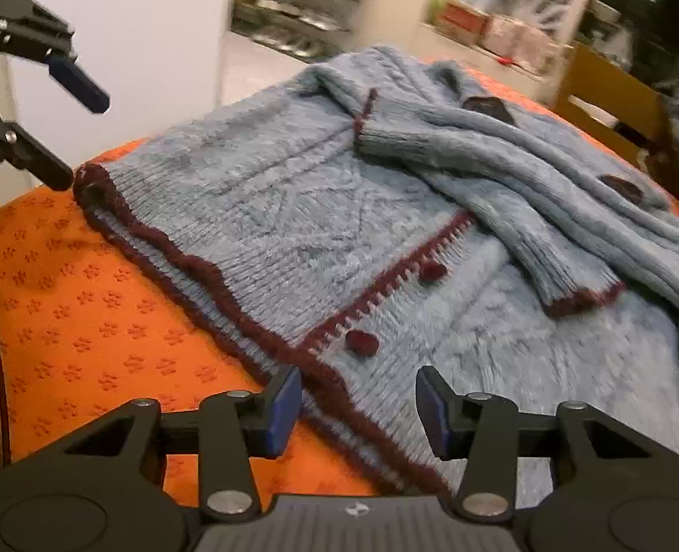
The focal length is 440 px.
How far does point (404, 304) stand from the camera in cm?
26.4

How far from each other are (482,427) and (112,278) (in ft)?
0.745

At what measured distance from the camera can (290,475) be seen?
7.46 inches

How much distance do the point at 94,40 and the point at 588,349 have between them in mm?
1398

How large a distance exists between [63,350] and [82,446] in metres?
0.161

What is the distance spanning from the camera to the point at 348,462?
198 mm

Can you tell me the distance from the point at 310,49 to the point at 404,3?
26.92 inches

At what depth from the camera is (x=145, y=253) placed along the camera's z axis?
24.4 centimetres

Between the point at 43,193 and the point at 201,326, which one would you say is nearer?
the point at 201,326

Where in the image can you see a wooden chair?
(606, 89)

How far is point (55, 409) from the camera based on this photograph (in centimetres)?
17.4

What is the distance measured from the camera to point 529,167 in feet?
1.060

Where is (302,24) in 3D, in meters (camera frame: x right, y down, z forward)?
(-0.254, -1.585, 2.437)

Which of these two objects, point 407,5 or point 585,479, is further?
point 407,5

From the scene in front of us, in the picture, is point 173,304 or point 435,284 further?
point 435,284

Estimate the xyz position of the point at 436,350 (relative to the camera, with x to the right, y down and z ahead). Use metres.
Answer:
(0.056, 0.044, 0.249)

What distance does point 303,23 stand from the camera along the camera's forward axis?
2413mm

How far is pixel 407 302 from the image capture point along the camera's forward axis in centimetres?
26.5
